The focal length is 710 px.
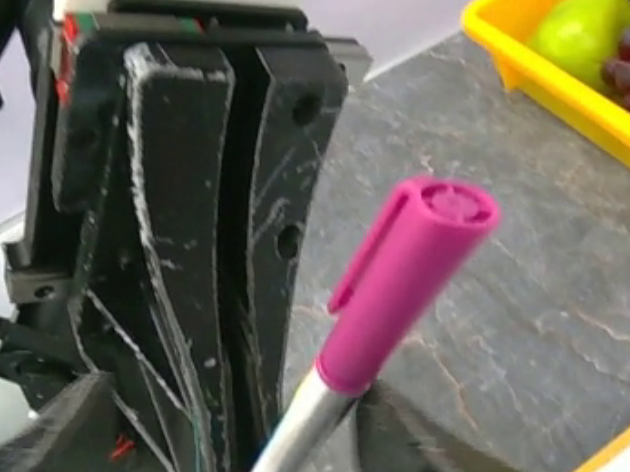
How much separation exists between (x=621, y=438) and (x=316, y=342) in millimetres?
223

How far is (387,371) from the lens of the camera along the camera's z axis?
1.530ft

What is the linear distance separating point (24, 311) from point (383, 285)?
0.350m

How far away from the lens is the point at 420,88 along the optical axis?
0.625 m

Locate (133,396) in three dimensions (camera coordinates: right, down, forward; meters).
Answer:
(-0.050, 0.044, 0.189)

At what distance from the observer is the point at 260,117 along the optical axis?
0.158 meters

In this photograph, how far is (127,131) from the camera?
14.9 centimetres

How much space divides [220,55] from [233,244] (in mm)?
45

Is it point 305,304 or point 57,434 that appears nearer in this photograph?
point 57,434

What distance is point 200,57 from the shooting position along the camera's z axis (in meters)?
0.149

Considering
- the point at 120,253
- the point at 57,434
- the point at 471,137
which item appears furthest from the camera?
the point at 471,137

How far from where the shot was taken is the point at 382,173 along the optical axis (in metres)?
0.582

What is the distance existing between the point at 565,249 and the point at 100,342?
0.357 m

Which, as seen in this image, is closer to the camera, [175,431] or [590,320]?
[175,431]

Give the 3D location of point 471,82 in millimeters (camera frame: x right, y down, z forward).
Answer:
(125, -123, 604)

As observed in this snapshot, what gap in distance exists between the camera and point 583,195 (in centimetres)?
49.3

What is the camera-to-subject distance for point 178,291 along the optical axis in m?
0.161

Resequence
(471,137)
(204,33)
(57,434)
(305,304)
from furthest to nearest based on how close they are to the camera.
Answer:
(471,137) > (305,304) > (204,33) > (57,434)

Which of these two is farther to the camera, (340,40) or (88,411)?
(340,40)

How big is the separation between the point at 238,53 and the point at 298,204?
0.124ft

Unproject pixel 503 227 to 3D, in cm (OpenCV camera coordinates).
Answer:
(12.8, -0.4, 50.2)

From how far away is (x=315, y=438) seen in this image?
137 millimetres

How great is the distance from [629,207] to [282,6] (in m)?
0.365
